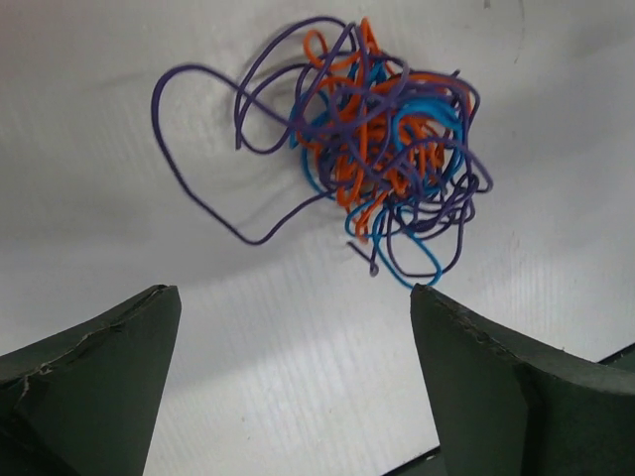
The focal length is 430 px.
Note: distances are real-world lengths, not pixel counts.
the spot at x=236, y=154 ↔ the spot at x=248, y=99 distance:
2.1 cm
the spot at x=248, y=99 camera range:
16.4 cm
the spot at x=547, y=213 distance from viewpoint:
23.8 cm
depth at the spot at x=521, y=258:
24.2 cm
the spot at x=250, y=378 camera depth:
20.3 cm
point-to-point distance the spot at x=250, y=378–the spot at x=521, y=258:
16.0 cm
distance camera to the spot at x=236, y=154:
16.9 cm
